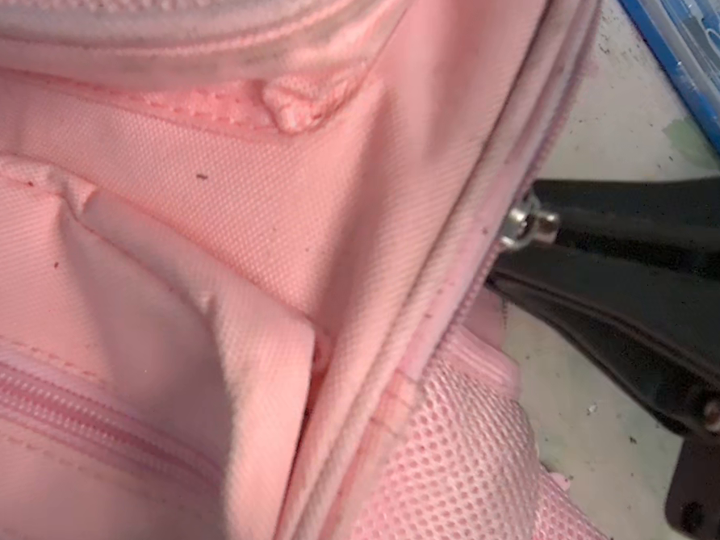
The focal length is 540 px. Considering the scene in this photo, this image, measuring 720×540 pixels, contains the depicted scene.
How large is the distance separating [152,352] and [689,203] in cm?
9.6

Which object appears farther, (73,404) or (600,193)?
(600,193)

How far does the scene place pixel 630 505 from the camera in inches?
10.24

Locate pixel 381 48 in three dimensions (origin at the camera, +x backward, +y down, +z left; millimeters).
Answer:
(-96, -34, -2)

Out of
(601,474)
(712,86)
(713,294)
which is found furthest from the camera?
(712,86)

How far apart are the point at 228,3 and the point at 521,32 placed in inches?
1.96

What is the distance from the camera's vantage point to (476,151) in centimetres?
9.3

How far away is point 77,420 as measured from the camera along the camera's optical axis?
0.286 feet

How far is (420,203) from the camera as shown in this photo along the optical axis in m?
0.089

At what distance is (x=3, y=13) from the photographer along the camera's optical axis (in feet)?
0.262

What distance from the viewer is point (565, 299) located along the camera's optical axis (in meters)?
0.113

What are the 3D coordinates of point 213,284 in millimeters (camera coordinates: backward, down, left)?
(-83, 2, 24)

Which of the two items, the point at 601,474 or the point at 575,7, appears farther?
the point at 601,474

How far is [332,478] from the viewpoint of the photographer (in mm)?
79

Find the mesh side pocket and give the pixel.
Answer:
[451,488]

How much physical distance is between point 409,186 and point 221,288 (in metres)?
0.034

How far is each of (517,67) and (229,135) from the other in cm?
4.9

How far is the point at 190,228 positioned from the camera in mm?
89
